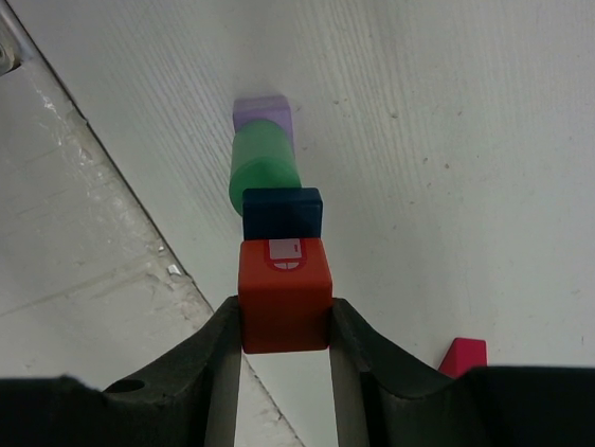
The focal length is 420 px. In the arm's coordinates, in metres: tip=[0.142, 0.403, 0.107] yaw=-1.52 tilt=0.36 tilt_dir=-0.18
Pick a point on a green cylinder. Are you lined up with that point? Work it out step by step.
Green cylinder: pixel (262, 160)
Spot straight below the gripper: (289, 296)
Gap right in the image: about -0.008 m
Gap up in the image: about 0.038 m
Image right, in the arm's axes = (cos(yaw), sin(yaw)) = (cos(-1.52), sin(-1.52)) = (0.051, -0.999)
Image up, in the arm's axes = (-sin(yaw), cos(yaw)) = (0.999, 0.051)
Move = gap right * image right + gap up * image up = -0.008 * (0.051, -0.999) + 0.038 * (0.999, 0.051) = (0.038, 0.010) m
New position = tip + move = (0.142, 0.403) + (0.038, 0.010) = (0.180, 0.413) m
Distance to move = sqrt(0.038^2 + 0.010^2) = 0.039 m
Lined up (within 0.02 m)? 0.039 >= 0.02, so no
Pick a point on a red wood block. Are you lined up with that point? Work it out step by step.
Red wood block: pixel (283, 276)
Spot straight below the gripper: (289, 296)
Gap right in the image: about -0.003 m
Gap up in the image: about 0.015 m
Image right, in the arm's axes = (cos(yaw), sin(yaw)) = (cos(-1.52), sin(-1.52)) = (0.051, -0.999)
Image up, in the arm's axes = (-sin(yaw), cos(yaw)) = (0.999, 0.051)
Move = gap right * image right + gap up * image up = -0.003 * (0.051, -0.999) + 0.015 * (0.999, 0.051) = (0.015, 0.004) m
New position = tip + move = (0.142, 0.403) + (0.015, 0.004) = (0.157, 0.407) m
Distance to move = sqrt(0.015^2 + 0.004^2) = 0.016 m
Lined up (within 0.02 m)? 0.016 < 0.02, so yes
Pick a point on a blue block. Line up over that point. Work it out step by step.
Blue block: pixel (276, 213)
Spot straight below the gripper: (289, 296)
Gap right in the image: about -0.004 m
Gap up in the image: about 0.023 m
Image right, in the arm's axes = (cos(yaw), sin(yaw)) = (cos(-1.52), sin(-1.52)) = (0.051, -0.999)
Image up, in the arm's axes = (-sin(yaw), cos(yaw)) = (0.999, 0.051)
Move = gap right * image right + gap up * image up = -0.004 * (0.051, -0.999) + 0.023 * (0.999, 0.051) = (0.023, 0.005) m
New position = tip + move = (0.142, 0.403) + (0.023, 0.005) = (0.165, 0.408) m
Distance to move = sqrt(0.023^2 + 0.005^2) = 0.024 m
Lined up already (within 0.02 m)? 0.024 >= 0.02, so no
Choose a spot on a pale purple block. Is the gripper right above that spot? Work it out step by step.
Pale purple block: pixel (274, 109)
Spot straight below the gripper: (289, 296)
Gap right in the image: about 0.000 m
Gap up in the image: about 0.044 m
Image right, in the arm's axes = (cos(yaw), sin(yaw)) = (cos(-1.52), sin(-1.52)) = (0.051, -0.999)
Image up, in the arm's axes = (-sin(yaw), cos(yaw)) = (0.999, 0.051)
Move = gap right * image right + gap up * image up = 0.000 * (0.051, -0.999) + 0.044 * (0.999, 0.051) = (0.044, 0.002) m
New position = tip + move = (0.142, 0.403) + (0.044, 0.002) = (0.186, 0.405) m
Distance to move = sqrt(0.044^2 + 0.002^2) = 0.044 m
Lined up (within 0.02 m)? 0.044 >= 0.02, so no
